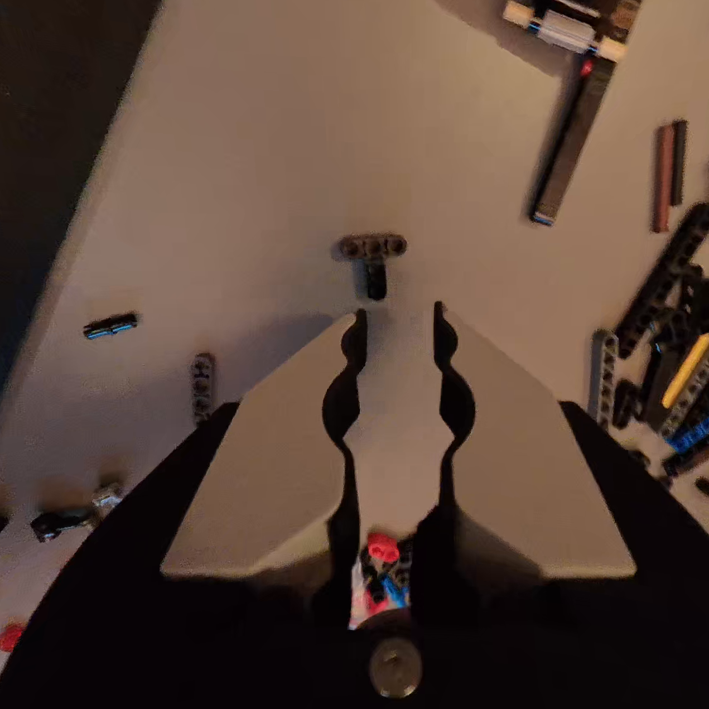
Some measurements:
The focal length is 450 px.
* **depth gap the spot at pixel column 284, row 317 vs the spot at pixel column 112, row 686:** 120 mm
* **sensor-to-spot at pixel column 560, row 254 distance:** 174 mm
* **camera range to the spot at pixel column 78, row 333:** 170 mm
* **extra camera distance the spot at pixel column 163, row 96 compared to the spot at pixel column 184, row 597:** 83 mm
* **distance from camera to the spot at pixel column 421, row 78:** 148 mm
